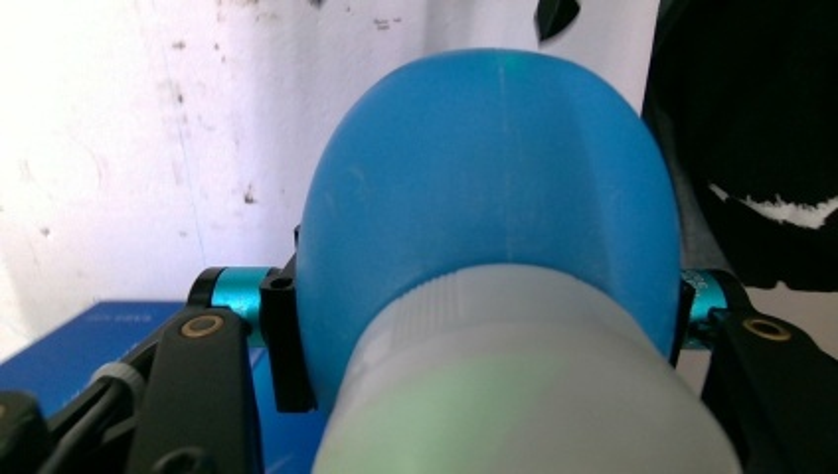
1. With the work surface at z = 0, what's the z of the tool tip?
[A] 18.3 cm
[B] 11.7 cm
[A]
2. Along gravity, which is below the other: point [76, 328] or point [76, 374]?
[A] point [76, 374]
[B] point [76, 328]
[B]
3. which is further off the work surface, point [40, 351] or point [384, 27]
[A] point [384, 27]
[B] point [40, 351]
[B]
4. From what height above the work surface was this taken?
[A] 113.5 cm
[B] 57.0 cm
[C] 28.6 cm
[C]
